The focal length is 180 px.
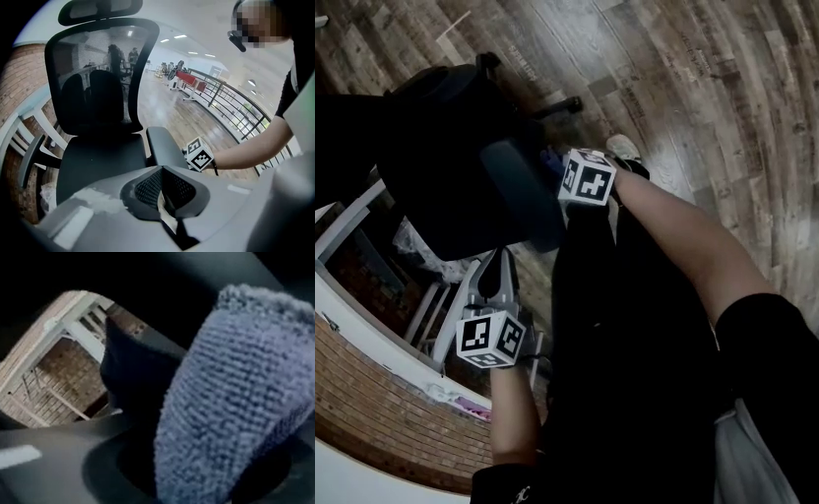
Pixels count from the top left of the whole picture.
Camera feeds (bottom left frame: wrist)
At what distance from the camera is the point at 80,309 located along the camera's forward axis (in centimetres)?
93.1

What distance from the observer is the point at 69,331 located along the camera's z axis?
1033mm

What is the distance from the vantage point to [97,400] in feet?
6.383

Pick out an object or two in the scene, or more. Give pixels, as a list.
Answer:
- blue knitted cloth (244, 380)

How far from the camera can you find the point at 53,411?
202.6 cm

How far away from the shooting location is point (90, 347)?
3.433 feet

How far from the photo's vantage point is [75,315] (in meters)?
0.946

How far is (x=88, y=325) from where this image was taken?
1.462 metres
